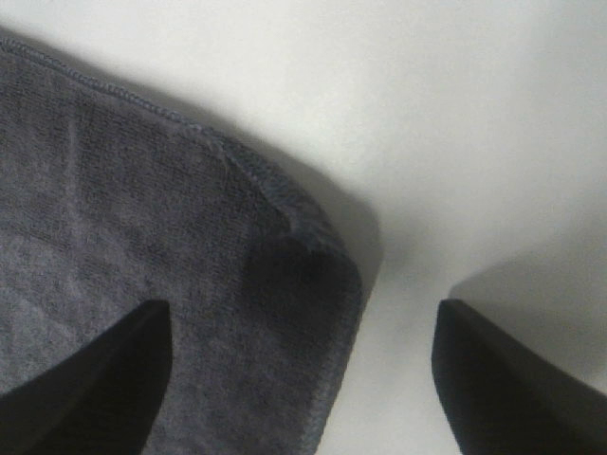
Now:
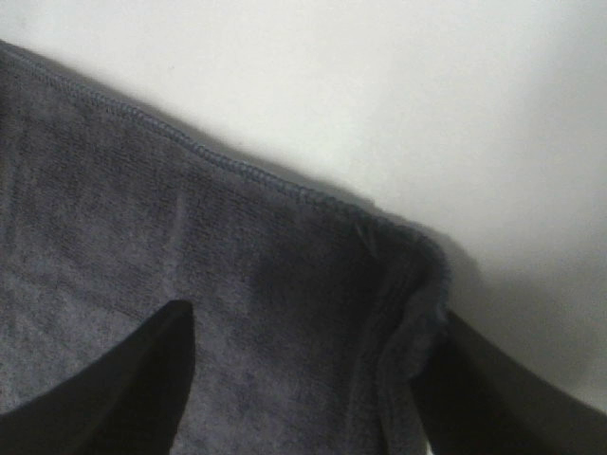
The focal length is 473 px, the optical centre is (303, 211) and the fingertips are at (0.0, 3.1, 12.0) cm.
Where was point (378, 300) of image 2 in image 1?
[244, 201]
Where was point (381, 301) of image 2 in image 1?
[246, 201]
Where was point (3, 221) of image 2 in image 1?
out of view
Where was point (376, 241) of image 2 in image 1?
[233, 150]
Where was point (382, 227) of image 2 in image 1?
[238, 139]
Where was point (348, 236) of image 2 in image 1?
[212, 146]
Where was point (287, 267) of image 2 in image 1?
[167, 179]
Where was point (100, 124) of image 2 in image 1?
out of view
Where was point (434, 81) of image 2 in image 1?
out of view
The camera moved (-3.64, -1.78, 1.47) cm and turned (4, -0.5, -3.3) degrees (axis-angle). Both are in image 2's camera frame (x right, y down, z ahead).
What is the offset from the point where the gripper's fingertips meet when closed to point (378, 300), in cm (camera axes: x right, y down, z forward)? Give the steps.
Match in image 1: (244, 201)
Lens distortion: small
Without the rotation = (244, 201) rotated by (-4, 0.5, 3.3) degrees = (248, 231)
Parallax in x = 248 - 378 = -130 px
Pixels from centre = 248 - 303 = -55 px
Depth = (focal length × move right - pixels from centre × move ahead) / parallax = (473 × (-3.64) - (-55) × 1.47) / (-130) = (-1721.72 - (-80.85)) / (-130) = -1640.87 / (-130) = 12.6 cm
Right of the camera = (x - centre x) × depth / focal length = (378 - 303) × 12.6 / 473 = 2.0 cm
Down from the camera = (y - centre y) × depth / focal length = (300 - 211) × 12.6 / 473 = 2.4 cm
Offset = (right, down, depth) - fingertips = (2.0, 2.4, 12.6) - (0.0, 3.1, 12.0) = (2.0, -0.7, 0.6) cm
Between the fingers? maybe
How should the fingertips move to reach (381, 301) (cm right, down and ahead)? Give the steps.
Match in image 1: (246, 201)
Lens distortion: small
Without the rotation = (246, 201) rotated by (-4, 0.5, 3.3) degrees = (250, 231)
Parallax in x = 250 - 381 = -131 px
Pixels from centre = 250 - 303 = -53 px
Depth = (focal length × move right - pixels from centre × move ahead) / parallax = (473 × (-3.64) - (-53) × 1.47) / (-131) = (-1721.72 - (-77.91)) / (-131) = -1643.81 / (-131) = 12.5 cm
Right of the camera = (x - centre x) × depth / focal length = (381 - 303) × 12.5 / 473 = 2.1 cm
Down from the camera = (y - centre y) × depth / focal length = (301 - 211) × 12.5 / 473 = 2.4 cm
Offset = (right, down, depth) - fingertips = (2.1, 2.4, 12.5) - (0.0, 3.1, 12.0) = (2.1, -0.7, 0.5) cm
Between the fingers? maybe
